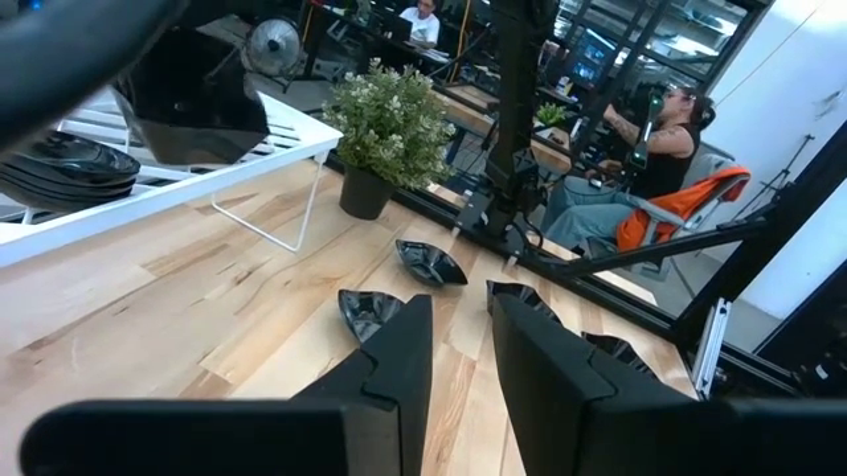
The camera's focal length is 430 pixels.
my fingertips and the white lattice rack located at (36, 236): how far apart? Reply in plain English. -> Something like 0.198 m.
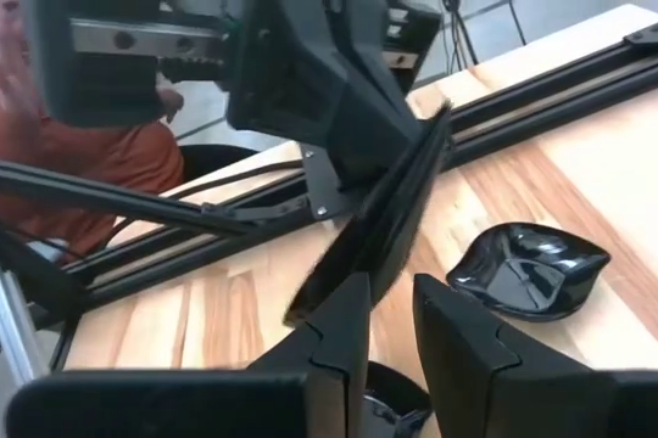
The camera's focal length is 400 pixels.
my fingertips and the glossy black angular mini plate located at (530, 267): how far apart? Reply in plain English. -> Something like 0.223 m.
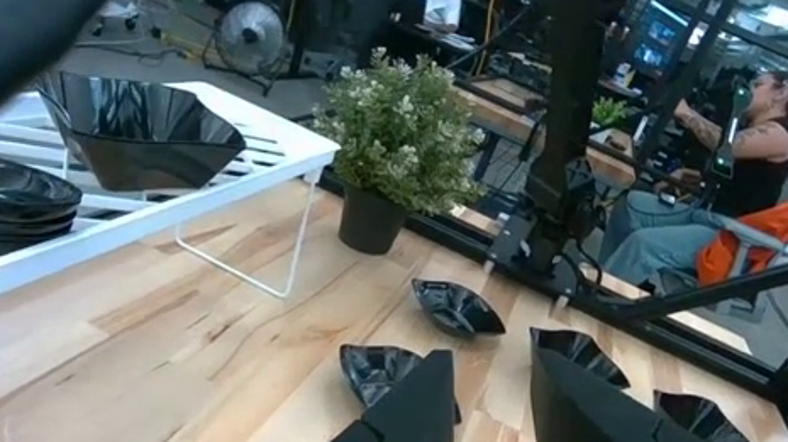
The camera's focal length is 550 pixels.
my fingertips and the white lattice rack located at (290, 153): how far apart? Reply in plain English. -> Something like 0.360 m.
